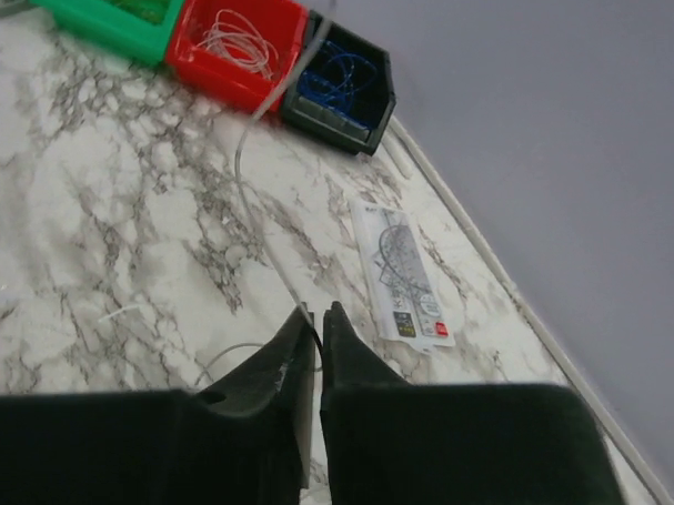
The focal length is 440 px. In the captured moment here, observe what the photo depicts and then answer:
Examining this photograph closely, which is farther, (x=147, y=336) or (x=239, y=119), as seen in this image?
(x=239, y=119)

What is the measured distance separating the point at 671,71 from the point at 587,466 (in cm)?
50.6

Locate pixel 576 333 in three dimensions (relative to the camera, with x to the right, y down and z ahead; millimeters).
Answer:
(272, 92, 487)

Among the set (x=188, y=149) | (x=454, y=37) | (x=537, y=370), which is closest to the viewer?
(x=188, y=149)

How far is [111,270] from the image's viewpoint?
29.7 cm

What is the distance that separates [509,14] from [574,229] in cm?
27.0

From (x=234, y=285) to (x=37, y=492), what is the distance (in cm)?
31.3

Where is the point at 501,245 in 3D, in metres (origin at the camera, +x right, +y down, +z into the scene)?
(0.210, -0.009, 0.554)

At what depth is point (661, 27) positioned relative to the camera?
40.3cm

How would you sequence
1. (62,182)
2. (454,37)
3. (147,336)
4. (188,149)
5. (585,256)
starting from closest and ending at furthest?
1. (147,336)
2. (62,182)
3. (188,149)
4. (585,256)
5. (454,37)

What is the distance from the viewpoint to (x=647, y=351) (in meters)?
0.433

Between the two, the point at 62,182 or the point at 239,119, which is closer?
the point at 62,182

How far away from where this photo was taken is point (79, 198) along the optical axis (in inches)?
12.63

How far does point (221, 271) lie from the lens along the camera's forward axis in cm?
33.9

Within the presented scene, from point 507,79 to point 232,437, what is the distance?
1.898ft

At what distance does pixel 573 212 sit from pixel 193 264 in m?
0.404

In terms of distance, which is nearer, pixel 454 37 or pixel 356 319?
pixel 356 319

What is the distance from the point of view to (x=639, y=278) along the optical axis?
0.433m

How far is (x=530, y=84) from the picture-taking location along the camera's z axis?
0.507m

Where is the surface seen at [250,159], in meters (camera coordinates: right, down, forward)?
(-0.088, -0.094, 0.441)

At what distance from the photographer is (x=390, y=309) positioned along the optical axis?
0.393m

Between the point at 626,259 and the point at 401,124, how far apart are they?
366mm

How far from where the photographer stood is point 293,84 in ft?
1.540
